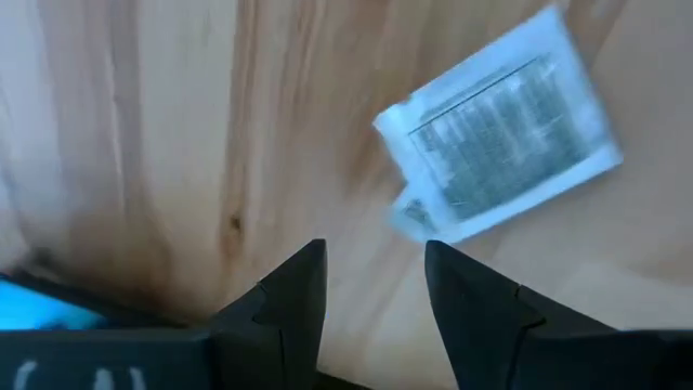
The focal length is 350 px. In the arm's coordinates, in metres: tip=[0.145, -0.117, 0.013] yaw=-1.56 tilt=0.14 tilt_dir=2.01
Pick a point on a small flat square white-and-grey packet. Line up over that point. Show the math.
Small flat square white-and-grey packet: pixel (504, 137)
Going straight down, the gripper lands at: (383, 233)
Error right in the picture: about 0.033 m
Error up in the picture: about 0.037 m
Picture right, in the arm's axes = (cos(yaw), sin(yaw)) = (cos(-1.56), sin(-1.56)) = (0.011, -1.000)
Picture up, in the arm's axes = (-sin(yaw), cos(yaw)) = (1.000, 0.011)
Move = error right * picture right + error up * picture up = 0.033 * (0.011, -1.000) + 0.037 * (1.000, 0.011) = (0.037, -0.033) m
Target = tip + move = (0.145, -0.117) + (0.037, -0.033) = (0.182, -0.150) m
Distance to move = sqrt(0.037^2 + (-0.033)^2) = 0.050 m
Already lined up (within 0.02 m)? 0.050 >= 0.02, so no
